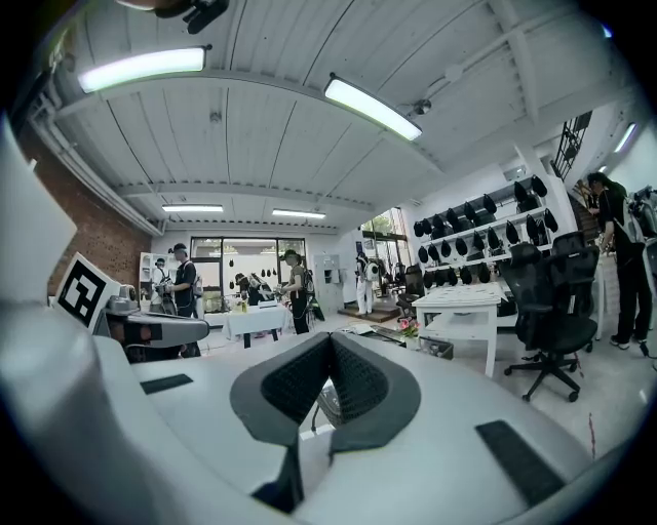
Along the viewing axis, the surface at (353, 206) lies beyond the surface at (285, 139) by six feet.
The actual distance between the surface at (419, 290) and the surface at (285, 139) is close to eleven feet.
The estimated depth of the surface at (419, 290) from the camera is nine feet.
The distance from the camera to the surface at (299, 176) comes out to nine feet.
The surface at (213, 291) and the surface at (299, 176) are thirteen feet apart.
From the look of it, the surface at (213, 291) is twelve feet from the camera.
